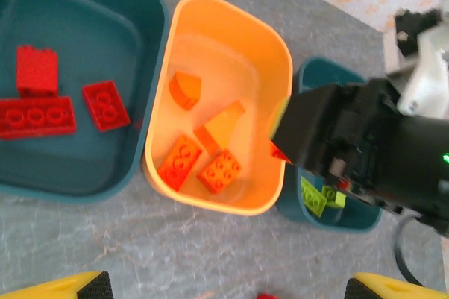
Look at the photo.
Prompt: In the horizontal range covered by the red lego @ (103, 100) and the small green brick @ (336, 199), is the red lego @ (103, 100) at the right or left end?
Response: left

Prompt: If this photo were printed on thin paper and viewed from the printed side, on which side would the red lego @ (103, 100) be: left or right?
Response: left

Prompt: Which vertical edge of the picture, right or left, is nearest to the teal tray @ (358, 217)?
Response: right

